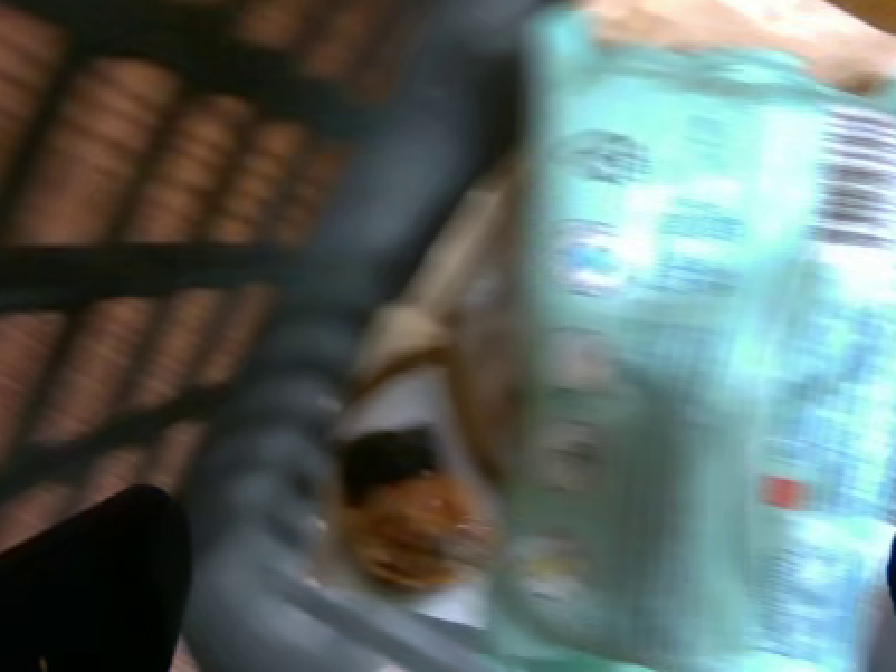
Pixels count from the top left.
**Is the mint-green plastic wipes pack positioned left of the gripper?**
no

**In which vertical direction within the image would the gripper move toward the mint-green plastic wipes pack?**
up

